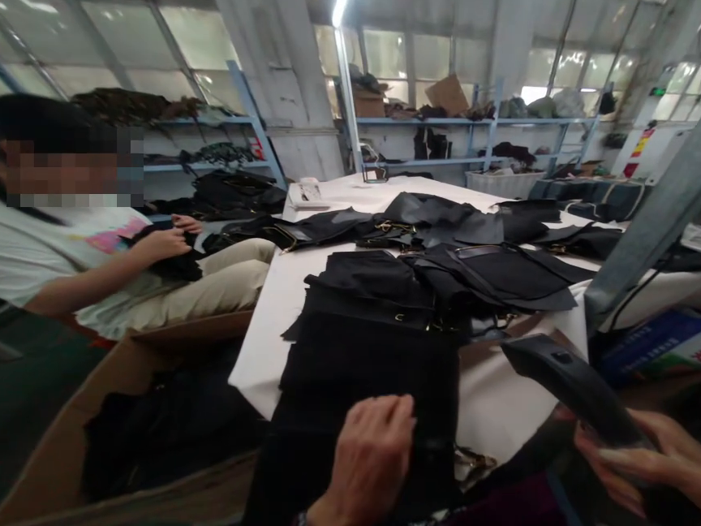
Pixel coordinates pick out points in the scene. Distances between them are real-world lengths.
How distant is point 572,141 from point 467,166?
1.90 m

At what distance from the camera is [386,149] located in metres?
3.81

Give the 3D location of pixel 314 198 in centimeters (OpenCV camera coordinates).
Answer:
(-17.5, -47.5, 157.5)

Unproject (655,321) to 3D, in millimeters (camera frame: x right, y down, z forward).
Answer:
(925, 230, 535)

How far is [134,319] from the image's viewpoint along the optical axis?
3.264 feet

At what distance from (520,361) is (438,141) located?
4.15m

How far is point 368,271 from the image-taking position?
53.1 centimetres

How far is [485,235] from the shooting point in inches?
27.87

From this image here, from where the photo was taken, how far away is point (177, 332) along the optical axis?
91.9cm

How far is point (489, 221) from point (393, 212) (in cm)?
34.8

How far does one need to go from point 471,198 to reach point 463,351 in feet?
4.27

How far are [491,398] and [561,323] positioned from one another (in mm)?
212

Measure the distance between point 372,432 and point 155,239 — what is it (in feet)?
2.76

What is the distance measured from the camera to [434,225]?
2.497ft

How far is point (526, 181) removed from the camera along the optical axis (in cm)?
291.3

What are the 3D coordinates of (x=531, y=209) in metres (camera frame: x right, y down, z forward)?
(0.767, -0.312, 0.941)

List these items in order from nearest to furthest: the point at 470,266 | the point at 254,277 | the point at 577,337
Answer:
the point at 577,337 → the point at 470,266 → the point at 254,277

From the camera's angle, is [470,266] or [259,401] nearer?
[259,401]

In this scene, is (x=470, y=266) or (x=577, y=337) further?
(x=470, y=266)

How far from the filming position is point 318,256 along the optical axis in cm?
83.0

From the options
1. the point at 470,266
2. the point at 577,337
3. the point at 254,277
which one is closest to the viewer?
the point at 577,337

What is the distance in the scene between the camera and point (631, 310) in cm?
49.5
